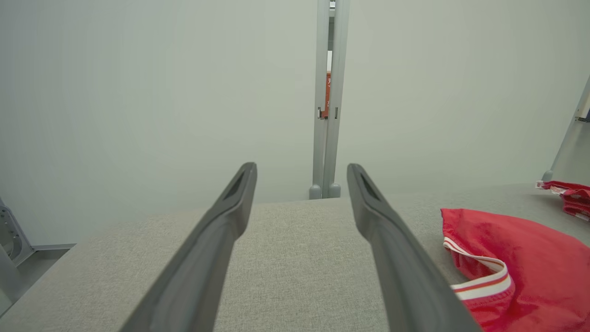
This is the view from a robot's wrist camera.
What is the direct line distance between the garment near 521,263 and the surface at 275,92? Report lengths in cm. Digits only.
58.1
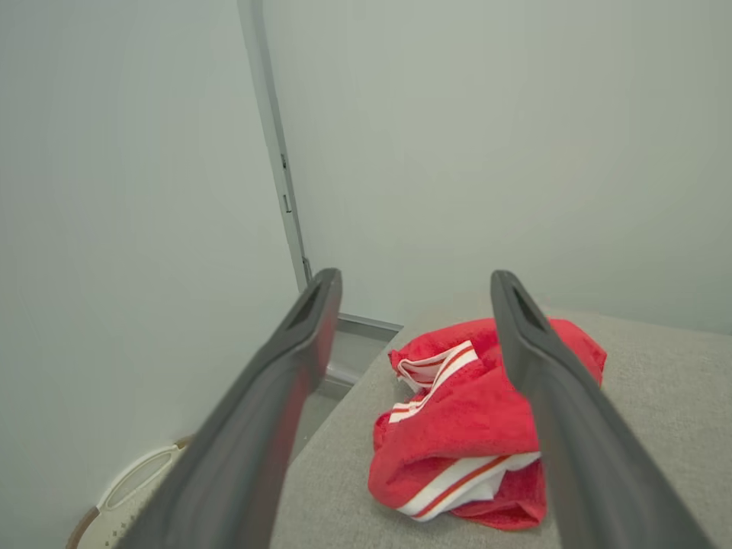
What is the direct line distance between the garment near 460,428 and the surface at 401,423? Report lengths in cm. Digits only.
4.7
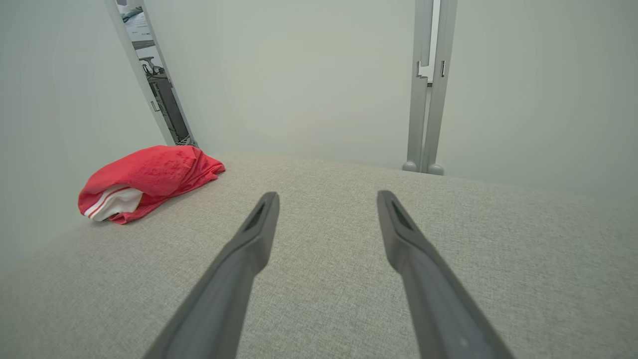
What is the direct line distance between the garment near 145,180 and the surface at 122,211? Report lengths in cm. Digits only.
7.3
